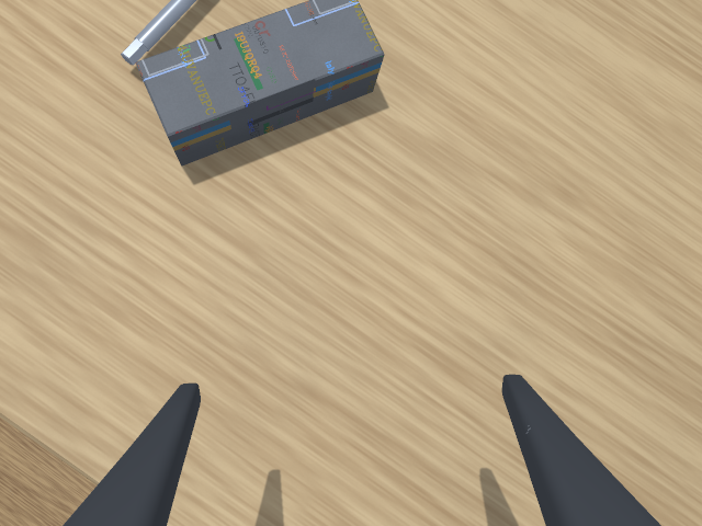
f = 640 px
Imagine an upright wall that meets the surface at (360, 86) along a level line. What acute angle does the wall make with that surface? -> ~0 deg
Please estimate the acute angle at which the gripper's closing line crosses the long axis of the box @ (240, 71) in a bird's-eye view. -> ~23 deg
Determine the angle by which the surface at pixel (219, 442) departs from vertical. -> ~90 deg
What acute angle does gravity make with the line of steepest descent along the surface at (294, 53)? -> ~90 deg
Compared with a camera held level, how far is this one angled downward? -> ~78 deg
